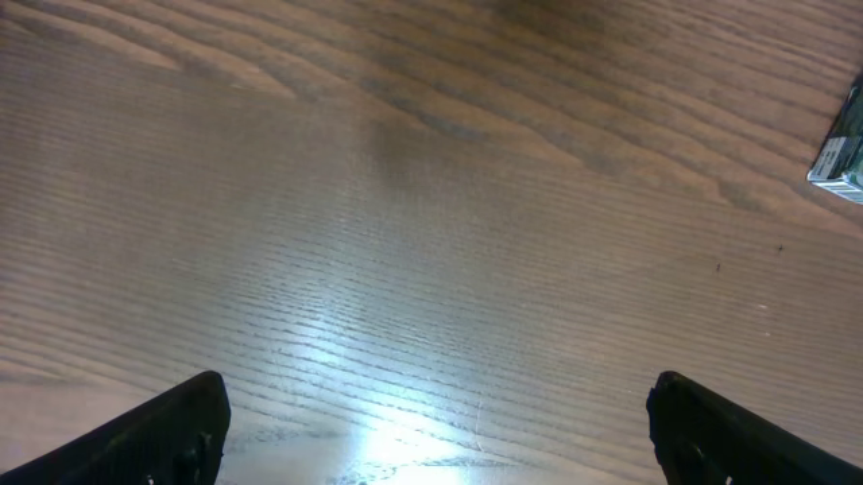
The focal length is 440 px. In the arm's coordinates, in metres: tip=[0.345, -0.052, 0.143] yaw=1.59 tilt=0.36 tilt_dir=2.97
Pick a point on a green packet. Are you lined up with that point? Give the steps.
Green packet: at (838, 167)
Going straight down, the gripper lands at: (414, 274)
Gap right in the picture ≈ 0.232 m
Gap up in the picture ≈ 0.064 m
Picture right, in the arm's axes = (cos(yaw), sin(yaw)) = (cos(1.59), sin(1.59)) = (-0.019, 1.000)
Picture up, in the arm's axes = (-sin(yaw), cos(yaw)) = (-1.000, -0.019)
Move = gap right * picture right + gap up * picture up = 0.232 * (-0.019, 1.000) + 0.064 * (-1.000, -0.019) = (-0.068, 0.231) m
Goal = tip + move = (0.345, -0.052) + (-0.068, 0.231) = (0.277, 0.179) m
Length of the move = sqrt((-0.068)^2 + 0.231^2) = 0.241 m
Lined up (within 0.02 m)? 0.241 >= 0.02, so no
